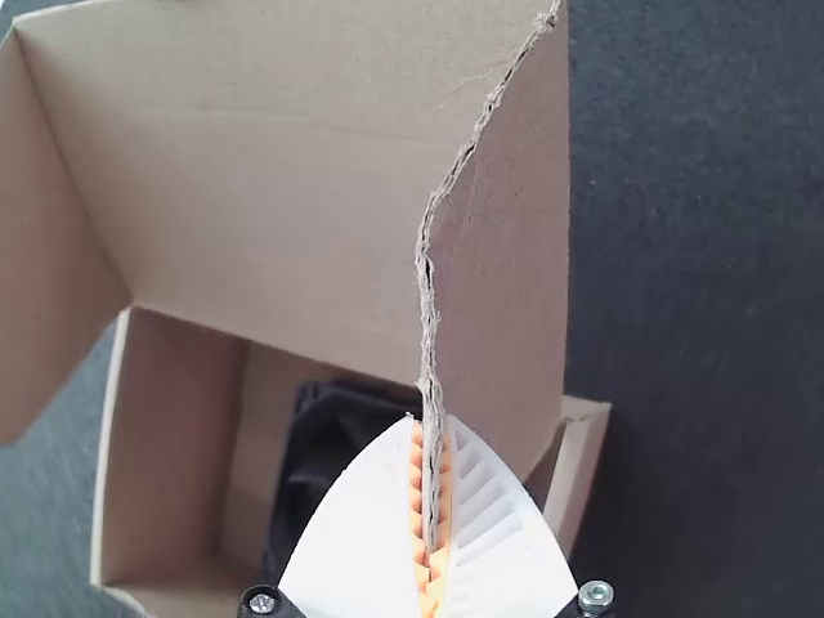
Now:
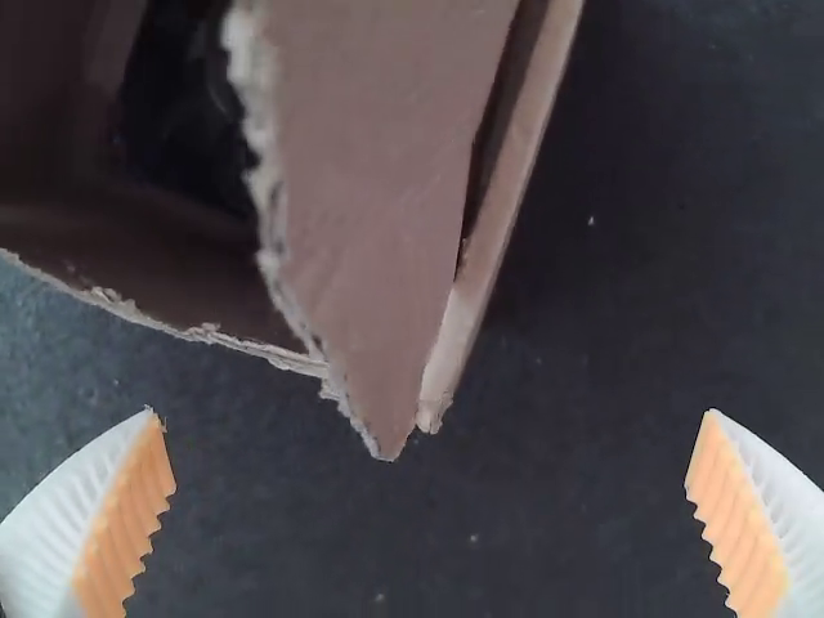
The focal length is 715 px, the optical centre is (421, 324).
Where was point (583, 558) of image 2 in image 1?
out of view
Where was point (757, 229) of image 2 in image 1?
[731, 594]
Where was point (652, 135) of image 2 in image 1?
[652, 545]
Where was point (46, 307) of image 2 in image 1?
out of view
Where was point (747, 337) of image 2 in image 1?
out of view
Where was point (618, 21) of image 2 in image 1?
[628, 461]
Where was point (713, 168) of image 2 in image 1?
[698, 559]
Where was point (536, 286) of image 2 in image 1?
out of view
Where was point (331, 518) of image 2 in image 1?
out of view
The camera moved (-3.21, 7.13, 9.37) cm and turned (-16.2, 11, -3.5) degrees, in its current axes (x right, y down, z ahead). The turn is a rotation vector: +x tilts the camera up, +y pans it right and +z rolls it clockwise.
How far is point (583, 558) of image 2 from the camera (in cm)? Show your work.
In image 1: out of view, so can't triangulate
Depth ≈ 22.6 cm
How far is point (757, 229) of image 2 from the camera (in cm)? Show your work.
In image 1: (731, 594)
Lens distortion: too large to triangulate
Depth ≈ 19.6 cm
